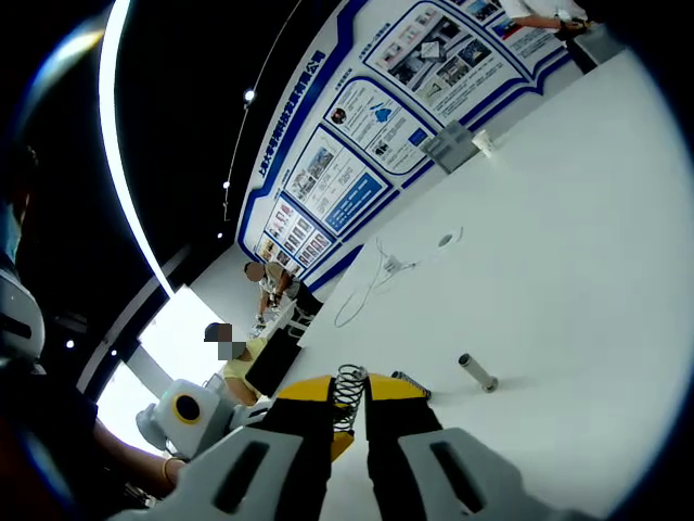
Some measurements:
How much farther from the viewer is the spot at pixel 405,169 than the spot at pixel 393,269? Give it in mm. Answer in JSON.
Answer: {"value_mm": 1526}
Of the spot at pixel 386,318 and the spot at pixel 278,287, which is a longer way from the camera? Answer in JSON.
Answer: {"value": "spot at pixel 278,287"}
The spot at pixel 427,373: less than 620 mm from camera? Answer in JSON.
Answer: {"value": true}
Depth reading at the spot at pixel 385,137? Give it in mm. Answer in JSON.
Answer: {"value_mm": 1952}
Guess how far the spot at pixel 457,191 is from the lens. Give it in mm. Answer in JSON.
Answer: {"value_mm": 664}
